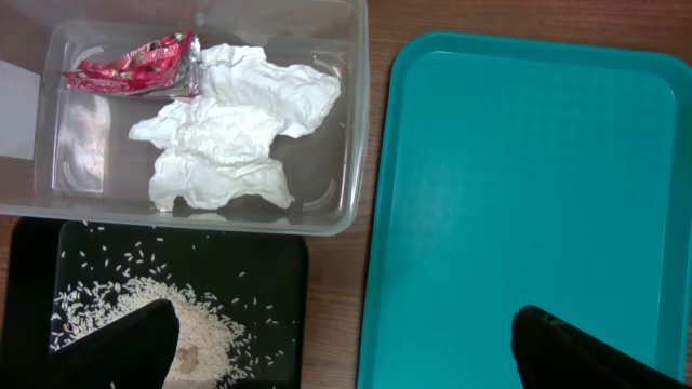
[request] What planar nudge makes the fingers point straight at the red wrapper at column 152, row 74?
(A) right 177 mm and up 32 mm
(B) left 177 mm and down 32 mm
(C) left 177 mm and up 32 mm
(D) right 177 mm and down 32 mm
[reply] C
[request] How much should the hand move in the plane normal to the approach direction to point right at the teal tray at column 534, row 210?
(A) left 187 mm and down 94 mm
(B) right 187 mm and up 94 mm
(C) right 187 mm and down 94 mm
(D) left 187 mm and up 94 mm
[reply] C
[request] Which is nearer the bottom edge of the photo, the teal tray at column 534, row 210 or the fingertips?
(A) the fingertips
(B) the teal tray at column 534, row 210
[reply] A
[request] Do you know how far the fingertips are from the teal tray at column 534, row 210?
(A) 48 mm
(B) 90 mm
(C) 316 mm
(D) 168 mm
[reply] C
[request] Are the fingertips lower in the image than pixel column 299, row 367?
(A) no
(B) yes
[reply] A
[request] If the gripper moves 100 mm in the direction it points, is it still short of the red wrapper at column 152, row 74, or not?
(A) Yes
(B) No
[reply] A
